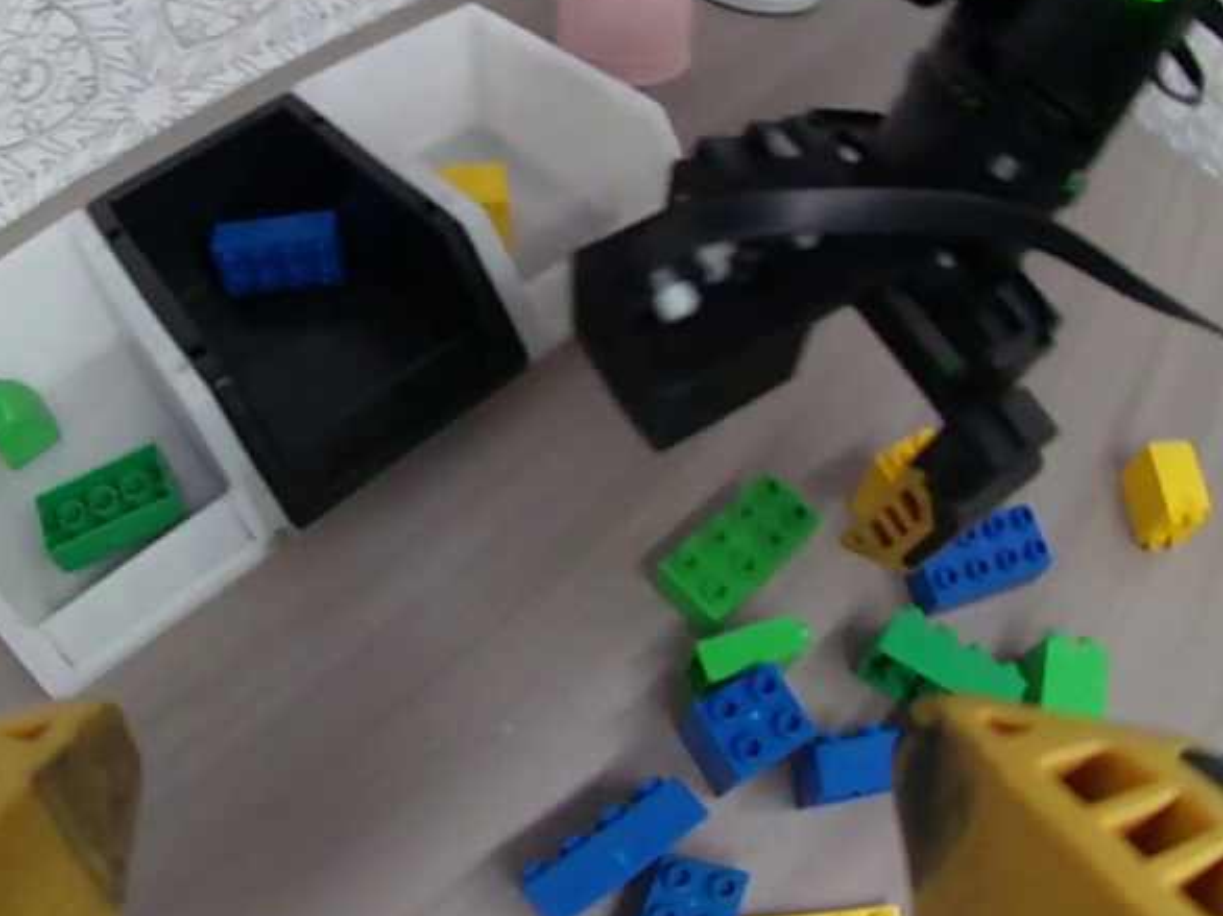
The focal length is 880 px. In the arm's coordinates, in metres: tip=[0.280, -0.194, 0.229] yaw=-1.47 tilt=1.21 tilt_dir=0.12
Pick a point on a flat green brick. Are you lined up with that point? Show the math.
Flat green brick: pixel (109, 503)
Where the gripper would land if lowered vertically: (529, 898)
Offset right in the picture ≈ -0.177 m
Offset up in the picture ≈ 0.152 m
Picture right, in the arm's axes = (cos(yaw), sin(yaw)) = (cos(-1.47), sin(-1.47)) = (0.101, -0.995)
Picture up, in the arm's axes = (-sin(yaw), cos(yaw)) = (0.995, 0.101)
Move = offset right × picture right + offset up × picture up = -0.177 × (0.101, -0.995) + 0.152 × (0.995, 0.101) = (0.133, 0.191) m
Target = tip + move = (0.280, -0.194) + (0.133, 0.191) = (0.413, -0.003) m
Length of the move = √(0.133² + 0.191²) = 0.233 m
Lined up (within 0.02 m)? 0.233 ≥ 0.02, so no
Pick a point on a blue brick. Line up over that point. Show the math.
Blue brick: pixel (278, 249)
Where the gripper would land if lowered vertically: (529, 898)
Offset right in the picture ≈ -0.117 m
Offset up in the picture ≈ 0.289 m
Picture right, in the arm's axes = (cos(yaw), sin(yaw)) = (cos(-1.47), sin(-1.47)) = (0.101, -0.995)
Picture up, in the arm's axes = (-sin(yaw), cos(yaw)) = (0.995, 0.101)
Move = offset right × picture right + offset up × picture up = -0.117 × (0.101, -0.995) + 0.289 × (0.995, 0.101) = (0.276, 0.146) m
Target = tip + move = (0.280, -0.194) + (0.276, 0.146) = (0.556, -0.048) m
Length of the move = √(0.276² + 0.146²) = 0.312 m
Lined up already (within 0.02 m)? 0.312 ≥ 0.02, so no
